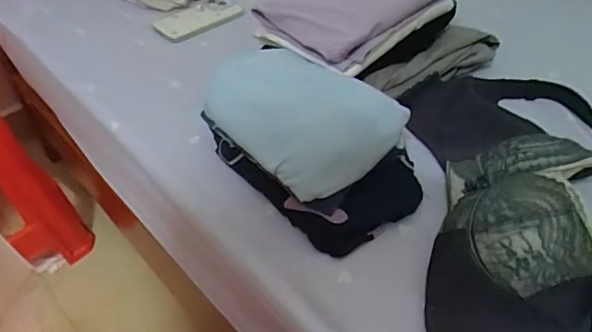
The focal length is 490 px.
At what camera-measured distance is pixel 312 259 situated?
0.501 meters

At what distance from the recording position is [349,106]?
48.6cm

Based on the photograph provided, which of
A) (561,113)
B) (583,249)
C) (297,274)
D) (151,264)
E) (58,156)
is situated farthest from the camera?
(58,156)

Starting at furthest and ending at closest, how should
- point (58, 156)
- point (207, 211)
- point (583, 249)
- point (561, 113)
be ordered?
point (58, 156), point (561, 113), point (207, 211), point (583, 249)

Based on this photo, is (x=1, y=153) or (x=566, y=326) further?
(x=1, y=153)

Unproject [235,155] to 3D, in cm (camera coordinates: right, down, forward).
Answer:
(-6.9, -1.2, 56.2)

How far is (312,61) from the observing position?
0.556 m

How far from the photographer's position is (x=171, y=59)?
73.4 cm

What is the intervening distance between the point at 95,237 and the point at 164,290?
0.972 feet

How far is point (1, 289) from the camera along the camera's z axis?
32.3cm

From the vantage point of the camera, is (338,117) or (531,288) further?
(338,117)

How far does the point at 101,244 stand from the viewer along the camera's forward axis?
45.04 inches

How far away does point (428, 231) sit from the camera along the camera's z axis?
50.9cm

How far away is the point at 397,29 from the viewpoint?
583 mm

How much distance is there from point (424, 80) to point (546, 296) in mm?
298

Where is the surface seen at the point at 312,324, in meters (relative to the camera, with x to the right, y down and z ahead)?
(0.016, 0.148, 0.469)

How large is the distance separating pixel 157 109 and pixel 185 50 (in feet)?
0.465

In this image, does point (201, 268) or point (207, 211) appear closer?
point (207, 211)

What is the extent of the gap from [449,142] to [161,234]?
0.414 m

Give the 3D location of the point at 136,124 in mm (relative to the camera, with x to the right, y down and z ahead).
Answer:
(-213, -56, 652)

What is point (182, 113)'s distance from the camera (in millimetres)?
628

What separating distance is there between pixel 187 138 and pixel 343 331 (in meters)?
0.300

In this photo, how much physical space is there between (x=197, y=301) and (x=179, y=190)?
38.9 centimetres
